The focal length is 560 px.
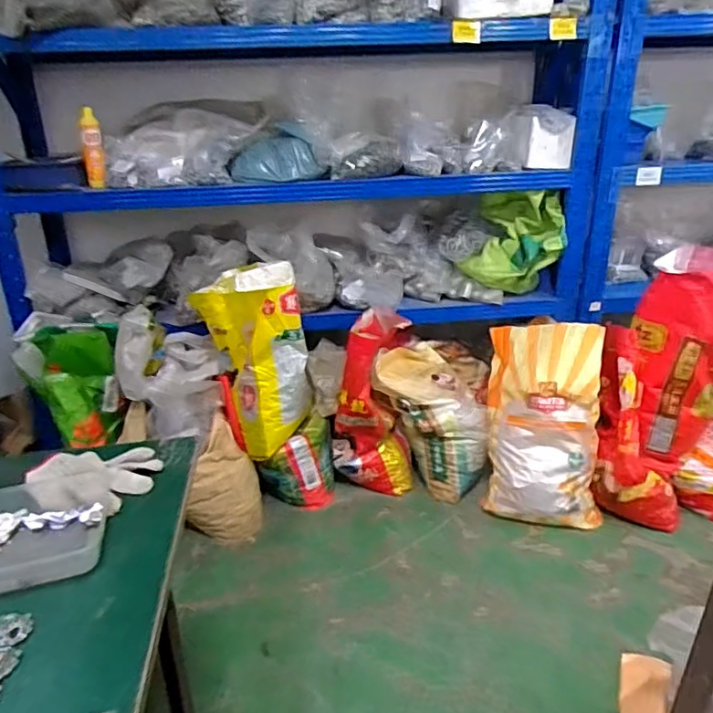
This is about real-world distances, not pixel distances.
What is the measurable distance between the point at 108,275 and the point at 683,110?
7.147 ft

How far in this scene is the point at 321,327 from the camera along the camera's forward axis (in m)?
1.95

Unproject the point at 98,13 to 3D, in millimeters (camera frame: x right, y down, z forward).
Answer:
(-678, -902, 1395)

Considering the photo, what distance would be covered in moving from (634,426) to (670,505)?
11.31 inches

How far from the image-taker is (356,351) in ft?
5.66

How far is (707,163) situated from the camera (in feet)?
6.92

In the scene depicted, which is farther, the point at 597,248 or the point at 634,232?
the point at 634,232

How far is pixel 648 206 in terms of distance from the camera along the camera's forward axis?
219.8 centimetres

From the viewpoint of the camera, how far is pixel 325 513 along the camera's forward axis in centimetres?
189.3

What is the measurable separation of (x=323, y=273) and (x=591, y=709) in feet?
4.59

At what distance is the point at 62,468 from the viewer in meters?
0.86

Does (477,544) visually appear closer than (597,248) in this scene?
Yes

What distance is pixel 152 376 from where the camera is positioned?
1.64 m

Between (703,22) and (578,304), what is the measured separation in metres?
0.95

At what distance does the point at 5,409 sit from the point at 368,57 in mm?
1859

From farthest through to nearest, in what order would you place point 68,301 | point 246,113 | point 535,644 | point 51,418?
point 246,113, point 68,301, point 51,418, point 535,644

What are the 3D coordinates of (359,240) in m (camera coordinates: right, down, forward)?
(0.009, -0.408, 1.934)

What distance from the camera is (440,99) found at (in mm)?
1979

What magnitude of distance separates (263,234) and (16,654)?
4.676ft

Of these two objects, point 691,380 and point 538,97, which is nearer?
point 691,380

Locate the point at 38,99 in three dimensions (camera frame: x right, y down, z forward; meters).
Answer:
(-1.065, -0.860, 1.789)

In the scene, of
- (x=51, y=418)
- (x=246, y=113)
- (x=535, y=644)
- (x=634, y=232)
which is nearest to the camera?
(x=535, y=644)

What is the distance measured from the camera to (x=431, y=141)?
1775mm
